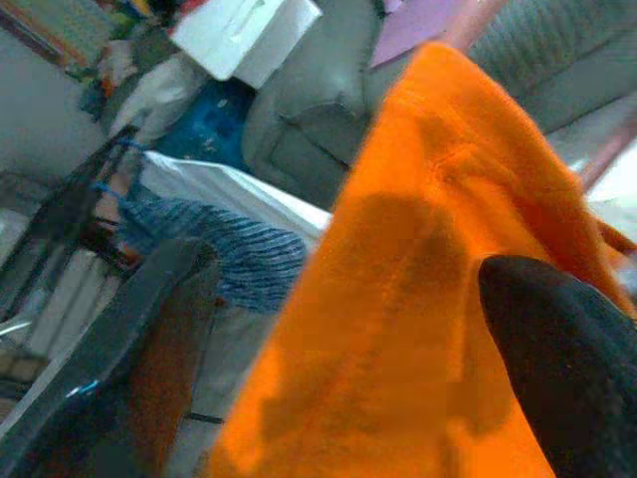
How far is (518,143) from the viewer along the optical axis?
0.10 metres

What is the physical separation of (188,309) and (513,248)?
8.4 cm

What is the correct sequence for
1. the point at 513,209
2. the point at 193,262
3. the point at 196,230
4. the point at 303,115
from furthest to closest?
the point at 303,115 → the point at 196,230 → the point at 513,209 → the point at 193,262

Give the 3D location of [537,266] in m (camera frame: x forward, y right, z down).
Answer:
(0.085, 0.046, 0.006)

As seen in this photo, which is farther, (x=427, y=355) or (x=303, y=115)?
(x=303, y=115)

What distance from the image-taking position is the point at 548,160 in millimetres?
97

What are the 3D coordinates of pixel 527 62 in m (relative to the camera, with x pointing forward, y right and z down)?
(0.832, 0.434, -0.369)

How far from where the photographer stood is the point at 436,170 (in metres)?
0.10

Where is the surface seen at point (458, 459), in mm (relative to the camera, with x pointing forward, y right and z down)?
(107, 37, 59)

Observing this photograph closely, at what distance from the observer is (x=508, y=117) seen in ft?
0.31

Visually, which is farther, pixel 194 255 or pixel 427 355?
pixel 427 355

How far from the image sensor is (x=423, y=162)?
9.7cm

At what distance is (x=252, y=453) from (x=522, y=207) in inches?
3.51

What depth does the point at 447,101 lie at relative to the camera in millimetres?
94

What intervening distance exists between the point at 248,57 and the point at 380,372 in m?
1.24

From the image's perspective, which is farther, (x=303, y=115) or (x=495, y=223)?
(x=303, y=115)

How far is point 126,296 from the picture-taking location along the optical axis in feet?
0.23

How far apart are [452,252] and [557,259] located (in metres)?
0.03

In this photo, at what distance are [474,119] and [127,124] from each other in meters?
1.07

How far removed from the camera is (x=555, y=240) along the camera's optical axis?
10.6 centimetres

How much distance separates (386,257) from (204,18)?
4.102 ft

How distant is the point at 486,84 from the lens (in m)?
0.09

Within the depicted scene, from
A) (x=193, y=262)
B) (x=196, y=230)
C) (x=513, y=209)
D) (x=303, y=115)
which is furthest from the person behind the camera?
(x=303, y=115)
